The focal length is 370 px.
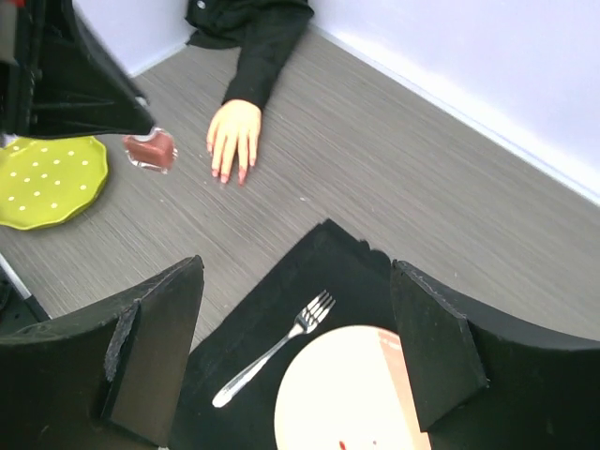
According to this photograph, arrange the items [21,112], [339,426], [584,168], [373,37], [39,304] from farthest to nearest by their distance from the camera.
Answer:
1. [373,37]
2. [584,168]
3. [39,304]
4. [339,426]
5. [21,112]

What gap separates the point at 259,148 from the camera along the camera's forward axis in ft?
2.07

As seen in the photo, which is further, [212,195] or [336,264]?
[212,195]

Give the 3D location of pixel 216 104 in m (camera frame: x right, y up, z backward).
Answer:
(-0.158, 0.222, -0.678)

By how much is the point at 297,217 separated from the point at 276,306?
143 mm

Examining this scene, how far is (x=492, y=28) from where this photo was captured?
571mm

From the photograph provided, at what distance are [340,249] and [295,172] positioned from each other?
0.521ft

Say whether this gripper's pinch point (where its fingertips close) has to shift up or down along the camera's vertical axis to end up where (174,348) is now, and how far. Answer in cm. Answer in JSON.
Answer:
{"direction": "down", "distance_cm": 2.2}

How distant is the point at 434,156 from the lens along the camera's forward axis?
63.4cm

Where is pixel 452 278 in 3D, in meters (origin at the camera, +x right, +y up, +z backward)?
(0.218, -0.078, -0.527)

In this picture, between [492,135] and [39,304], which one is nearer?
[39,304]

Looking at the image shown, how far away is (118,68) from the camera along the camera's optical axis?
0.715 ft

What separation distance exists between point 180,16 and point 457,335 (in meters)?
0.88

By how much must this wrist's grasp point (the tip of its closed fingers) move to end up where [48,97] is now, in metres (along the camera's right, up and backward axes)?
(-0.132, 0.086, -0.045)

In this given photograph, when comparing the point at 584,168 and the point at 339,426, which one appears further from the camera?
the point at 584,168

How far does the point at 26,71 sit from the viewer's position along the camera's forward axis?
17.0 cm

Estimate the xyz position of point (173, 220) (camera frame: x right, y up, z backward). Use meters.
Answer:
(-0.195, 0.006, -0.561)

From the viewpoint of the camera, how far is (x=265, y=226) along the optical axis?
1.839 ft

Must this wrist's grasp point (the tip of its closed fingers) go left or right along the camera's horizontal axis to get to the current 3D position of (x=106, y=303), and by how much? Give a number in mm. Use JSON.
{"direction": "left", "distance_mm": 48}

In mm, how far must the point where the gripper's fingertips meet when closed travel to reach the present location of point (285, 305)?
359

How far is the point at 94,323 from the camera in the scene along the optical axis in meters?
0.08

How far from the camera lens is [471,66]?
2.081ft

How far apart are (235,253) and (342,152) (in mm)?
254

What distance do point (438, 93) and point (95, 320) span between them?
756 mm

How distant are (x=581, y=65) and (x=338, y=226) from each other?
41.6 centimetres

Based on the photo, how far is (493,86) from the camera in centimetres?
62.9

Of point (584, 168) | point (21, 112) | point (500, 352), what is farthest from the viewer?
point (584, 168)
